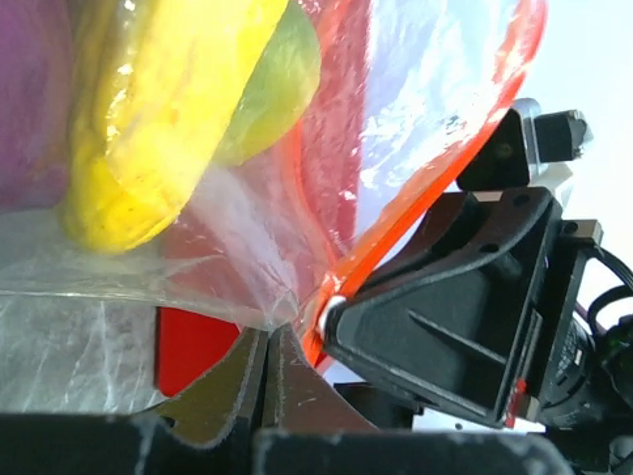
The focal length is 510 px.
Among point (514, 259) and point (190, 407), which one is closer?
point (190, 407)

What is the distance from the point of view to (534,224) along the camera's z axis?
0.710 ft

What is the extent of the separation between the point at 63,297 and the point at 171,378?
103mm

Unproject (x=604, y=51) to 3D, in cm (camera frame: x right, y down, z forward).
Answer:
(40.0, -25.7, 74.0)

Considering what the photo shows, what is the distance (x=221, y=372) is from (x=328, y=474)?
0.072m

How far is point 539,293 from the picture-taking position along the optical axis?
214 mm

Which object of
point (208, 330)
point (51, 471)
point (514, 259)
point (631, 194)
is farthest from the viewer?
point (631, 194)

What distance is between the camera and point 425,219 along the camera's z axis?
0.807 feet

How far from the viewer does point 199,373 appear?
0.302m

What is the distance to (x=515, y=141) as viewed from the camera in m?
0.256

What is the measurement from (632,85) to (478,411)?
712mm

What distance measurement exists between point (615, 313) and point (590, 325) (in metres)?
0.013

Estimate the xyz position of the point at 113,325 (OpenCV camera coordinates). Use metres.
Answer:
(-0.112, 0.048, 0.273)

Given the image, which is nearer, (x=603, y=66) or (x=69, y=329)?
(x=69, y=329)

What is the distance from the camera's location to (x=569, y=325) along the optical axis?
0.704 ft

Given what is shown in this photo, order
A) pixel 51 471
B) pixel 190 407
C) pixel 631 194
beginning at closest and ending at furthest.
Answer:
1. pixel 51 471
2. pixel 190 407
3. pixel 631 194

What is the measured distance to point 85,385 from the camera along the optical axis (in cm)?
25.3

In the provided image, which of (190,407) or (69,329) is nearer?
(190,407)

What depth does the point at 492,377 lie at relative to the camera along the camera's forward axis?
19.6 centimetres

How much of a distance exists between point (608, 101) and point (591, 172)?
100 mm

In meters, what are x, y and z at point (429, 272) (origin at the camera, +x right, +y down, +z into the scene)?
(0.041, 0.013, 0.189)

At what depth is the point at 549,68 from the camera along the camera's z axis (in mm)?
756
